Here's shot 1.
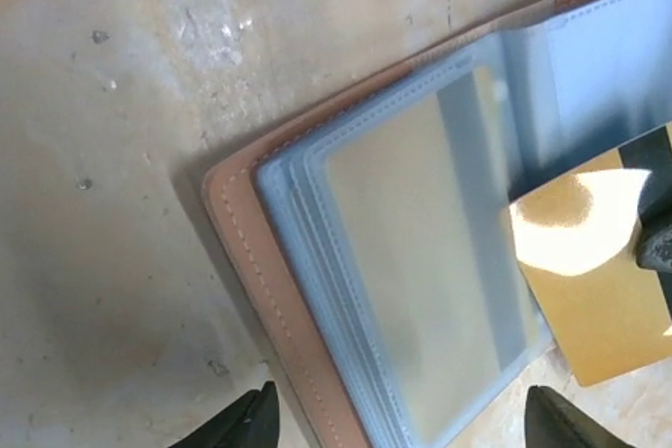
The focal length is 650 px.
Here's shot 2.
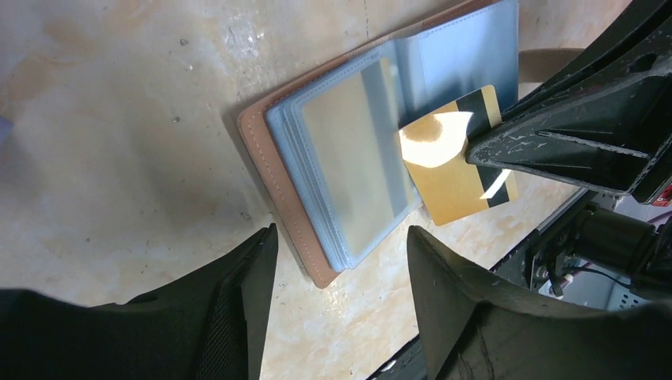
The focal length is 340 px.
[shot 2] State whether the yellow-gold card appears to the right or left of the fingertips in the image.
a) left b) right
b) right

